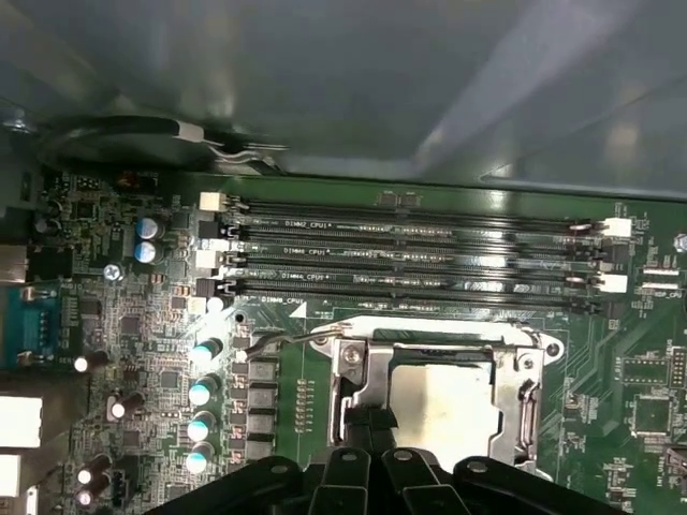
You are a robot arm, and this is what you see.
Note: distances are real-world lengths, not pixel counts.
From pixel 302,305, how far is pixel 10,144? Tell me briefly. Around 0.106 metres, point to point.
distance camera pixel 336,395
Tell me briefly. Its depth is about 0.166 metres.
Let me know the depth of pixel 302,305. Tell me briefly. Somewhere near 0.170 metres.
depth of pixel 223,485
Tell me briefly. Somewhere near 0.097 metres.
